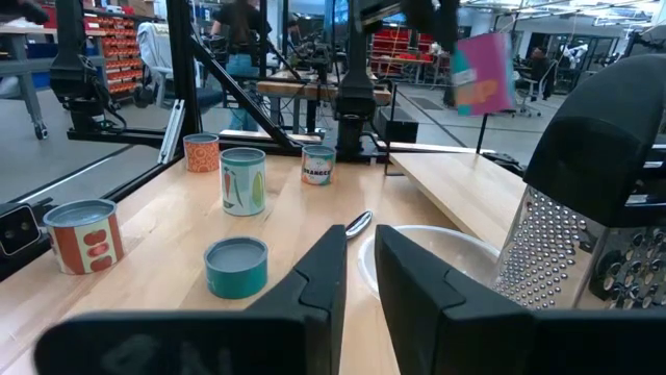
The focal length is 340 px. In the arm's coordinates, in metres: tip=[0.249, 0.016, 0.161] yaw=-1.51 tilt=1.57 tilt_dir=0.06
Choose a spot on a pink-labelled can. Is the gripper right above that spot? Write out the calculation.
Pink-labelled can: pixel (81, 222)
Spot straight below the gripper: below the image
Gap right in the image ≈ -0.260 m
Gap up in the image ≈ 0.209 m
Image right, in the arm's axes = (cos(yaw), sin(yaw)) = (cos(-1.51), sin(-1.51)) = (0.061, -0.998)
Image up, in the arm's axes = (-sin(yaw), cos(yaw)) = (0.998, 0.061)
Move = gap right × image right + gap up × image up = -0.260 × (0.061, -0.998) + 0.209 × (0.998, 0.061) = (0.193, 0.272) m
Target = tip + move = (0.249, 0.016) + (0.193, 0.272) = (0.442, 0.288) m
Distance to move = √(0.193² + 0.272²) = 0.334 m
Lined up (within 0.02 m)? 0.334 ≥ 0.02, so no
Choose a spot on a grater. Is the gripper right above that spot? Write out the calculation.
Grater: pixel (581, 260)
Spot straight below the gripper: below the image
Gap right in the image ≈ 0.119 m
Gap up in the image ≈ 0.051 m
Image right, in the arm's axes = (cos(yaw), sin(yaw)) = (cos(-1.51), sin(-1.51)) = (0.061, -0.998)
Image up, in the arm's axes = (-sin(yaw), cos(yaw)) = (0.998, 0.061)
Move = gap right × image right + gap up × image up = 0.119 × (0.061, -0.998) + 0.051 × (0.998, 0.061) = (0.058, -0.116) m
Target = tip + move = (0.249, 0.016) + (0.058, -0.116) = (0.307, -0.100) m
Distance to move = √(0.058² + (-0.116)²) = 0.130 m
Lined up (within 0.02 m)? 0.130 ≥ 0.02, so no
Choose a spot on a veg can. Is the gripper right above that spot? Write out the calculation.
Veg can: pixel (244, 160)
Spot straight below the gripper: below the image
Gap right in the image ≈ -0.129 m
Gap up in the image ≈ 0.353 m
Image right, in the arm's axes = (cos(yaw), sin(yaw)) = (cos(-1.51), sin(-1.51)) = (0.061, -0.998)
Image up, in the arm's axes = (-sin(yaw), cos(yaw)) = (0.998, 0.061)
Move = gap right × image right + gap up × image up = -0.129 × (0.061, -0.998) + 0.353 × (0.998, 0.061) = (0.344, 0.150) m
Target = tip + move = (0.249, 0.016) + (0.344, 0.150) = (0.593, 0.166) m
Distance to move = √(0.344² + 0.150²) = 0.375 m
Lined up (within 0.02 m)? 0.375 ≥ 0.02, so no
